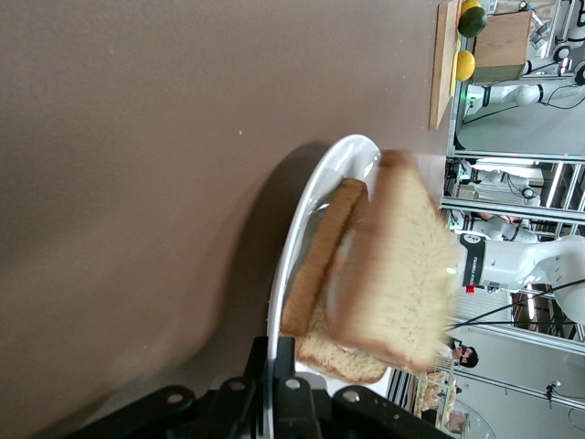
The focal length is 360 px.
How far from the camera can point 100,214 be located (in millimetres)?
102

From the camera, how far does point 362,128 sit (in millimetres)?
326

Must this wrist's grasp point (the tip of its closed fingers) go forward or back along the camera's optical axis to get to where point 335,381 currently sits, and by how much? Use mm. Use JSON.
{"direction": "forward", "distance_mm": 71}

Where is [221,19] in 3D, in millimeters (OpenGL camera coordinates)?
(-29, 79, -137)

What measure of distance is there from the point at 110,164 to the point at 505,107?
9.231 feet

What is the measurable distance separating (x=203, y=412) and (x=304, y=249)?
4.71 inches

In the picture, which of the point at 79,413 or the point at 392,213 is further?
the point at 392,213

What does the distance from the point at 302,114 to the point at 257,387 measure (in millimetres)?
151

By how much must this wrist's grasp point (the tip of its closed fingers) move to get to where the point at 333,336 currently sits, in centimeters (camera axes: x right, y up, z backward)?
(3.0, 0.5, -1.7)

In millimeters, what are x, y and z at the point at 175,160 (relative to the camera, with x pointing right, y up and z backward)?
(-43, 22, -125)

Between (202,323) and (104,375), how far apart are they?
0.046m

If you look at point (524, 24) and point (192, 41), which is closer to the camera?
point (192, 41)

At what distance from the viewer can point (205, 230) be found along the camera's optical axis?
0.476 feet

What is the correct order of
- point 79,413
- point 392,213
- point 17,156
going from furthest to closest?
point 392,213
point 79,413
point 17,156

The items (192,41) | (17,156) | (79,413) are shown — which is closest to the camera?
(17,156)

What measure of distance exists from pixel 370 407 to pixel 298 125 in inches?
6.06

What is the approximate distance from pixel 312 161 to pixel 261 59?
0.081 metres

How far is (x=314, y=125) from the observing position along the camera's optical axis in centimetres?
22.9

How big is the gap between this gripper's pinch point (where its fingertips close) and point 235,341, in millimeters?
23

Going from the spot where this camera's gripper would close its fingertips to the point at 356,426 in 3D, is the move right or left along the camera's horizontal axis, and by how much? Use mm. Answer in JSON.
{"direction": "right", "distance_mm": 28}

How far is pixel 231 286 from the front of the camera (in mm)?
168

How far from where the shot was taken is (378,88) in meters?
0.357

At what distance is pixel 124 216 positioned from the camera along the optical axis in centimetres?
10.9

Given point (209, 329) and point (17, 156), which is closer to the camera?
point (17, 156)

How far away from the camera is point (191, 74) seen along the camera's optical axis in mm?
126

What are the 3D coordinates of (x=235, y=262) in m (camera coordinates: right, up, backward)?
(-0.028, -0.019, -0.168)

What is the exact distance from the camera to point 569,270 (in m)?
0.738
